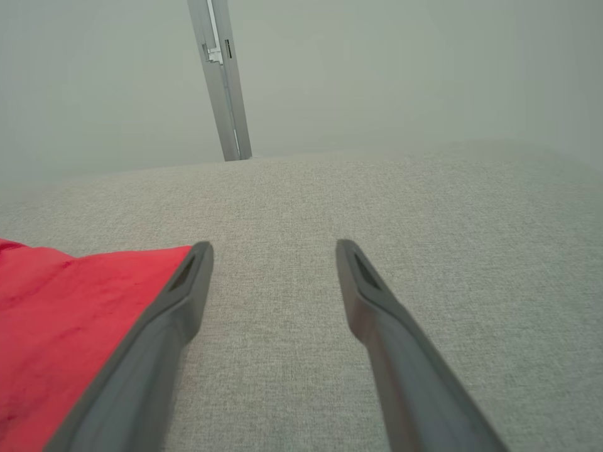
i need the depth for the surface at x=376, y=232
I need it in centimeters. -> The camera is 28.0 centimeters from the surface at x=376, y=232.
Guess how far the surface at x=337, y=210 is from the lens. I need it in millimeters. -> The camera is 311 millimeters from the surface at x=337, y=210.
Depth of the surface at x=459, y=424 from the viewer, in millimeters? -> The camera is 58 millimeters from the surface at x=459, y=424.
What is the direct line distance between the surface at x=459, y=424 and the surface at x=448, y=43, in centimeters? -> Around 74.9 centimeters.
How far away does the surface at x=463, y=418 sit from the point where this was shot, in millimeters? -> It's roughly 59 millimeters from the lens.
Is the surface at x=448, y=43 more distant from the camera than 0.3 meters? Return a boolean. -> True
